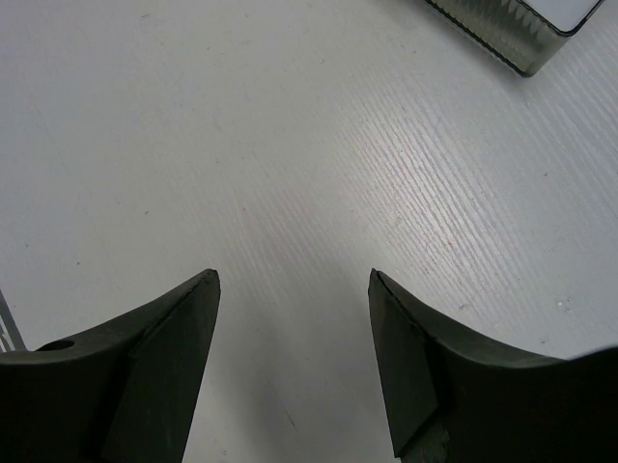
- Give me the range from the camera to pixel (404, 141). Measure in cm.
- About 23.6 cm.
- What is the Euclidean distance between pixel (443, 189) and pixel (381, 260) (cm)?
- About 5.8 cm.
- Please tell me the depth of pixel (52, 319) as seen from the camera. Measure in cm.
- About 27.6 cm.
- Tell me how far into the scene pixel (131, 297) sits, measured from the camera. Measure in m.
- About 0.265 m.
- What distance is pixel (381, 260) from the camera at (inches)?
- About 9.3 in.
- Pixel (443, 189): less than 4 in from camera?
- No.
